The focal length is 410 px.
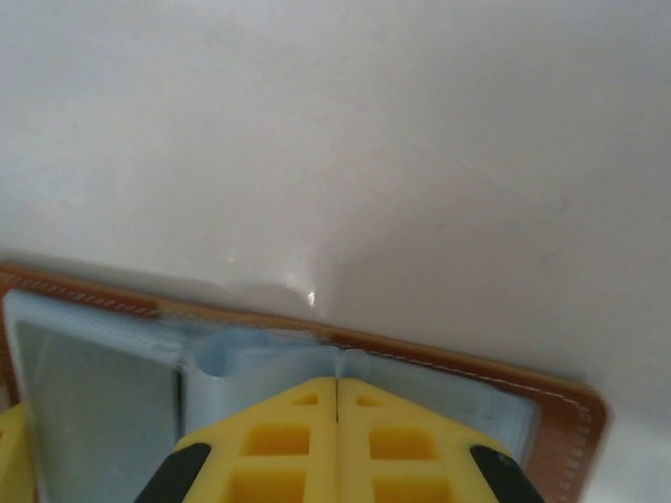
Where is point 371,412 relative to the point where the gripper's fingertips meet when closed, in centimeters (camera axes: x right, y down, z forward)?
(0.6, -0.5, -2.0)

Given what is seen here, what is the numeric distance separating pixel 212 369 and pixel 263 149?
5.0cm

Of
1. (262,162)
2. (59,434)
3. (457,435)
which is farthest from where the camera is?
(59,434)

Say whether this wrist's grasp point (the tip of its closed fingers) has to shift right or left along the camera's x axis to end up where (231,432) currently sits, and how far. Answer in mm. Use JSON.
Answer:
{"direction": "left", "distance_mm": 18}

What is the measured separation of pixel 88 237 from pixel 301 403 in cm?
7.0

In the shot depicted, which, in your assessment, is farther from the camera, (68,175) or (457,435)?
(68,175)

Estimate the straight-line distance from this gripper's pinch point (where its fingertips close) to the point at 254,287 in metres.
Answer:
0.032

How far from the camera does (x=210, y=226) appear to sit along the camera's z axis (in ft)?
0.312

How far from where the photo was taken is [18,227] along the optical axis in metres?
0.109

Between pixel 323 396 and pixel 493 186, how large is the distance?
0.052m

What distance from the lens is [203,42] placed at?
0.083 metres

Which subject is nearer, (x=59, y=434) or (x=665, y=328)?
(x=665, y=328)

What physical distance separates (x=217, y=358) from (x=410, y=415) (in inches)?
1.78

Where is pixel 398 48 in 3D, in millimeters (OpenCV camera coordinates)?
(12, -37, 75)

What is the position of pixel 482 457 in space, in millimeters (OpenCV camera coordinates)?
(22, 31, 61)

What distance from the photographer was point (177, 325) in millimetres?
100

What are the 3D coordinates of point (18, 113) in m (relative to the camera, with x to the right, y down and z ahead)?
(-0.076, -0.033, 0.098)

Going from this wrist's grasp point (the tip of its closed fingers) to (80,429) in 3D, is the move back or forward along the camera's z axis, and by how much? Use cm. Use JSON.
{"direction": "forward", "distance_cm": 2.1}

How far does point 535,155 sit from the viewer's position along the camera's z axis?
0.075 m

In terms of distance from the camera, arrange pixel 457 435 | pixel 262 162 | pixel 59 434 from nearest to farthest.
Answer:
pixel 457 435
pixel 262 162
pixel 59 434

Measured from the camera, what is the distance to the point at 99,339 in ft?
0.334

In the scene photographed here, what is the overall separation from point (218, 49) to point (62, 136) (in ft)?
0.151

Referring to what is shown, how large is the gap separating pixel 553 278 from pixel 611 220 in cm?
1.5

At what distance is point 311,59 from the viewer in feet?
0.259

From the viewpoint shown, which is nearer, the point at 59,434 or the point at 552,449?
the point at 552,449

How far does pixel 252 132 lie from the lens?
0.086 meters

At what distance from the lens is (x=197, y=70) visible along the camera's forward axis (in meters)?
0.085
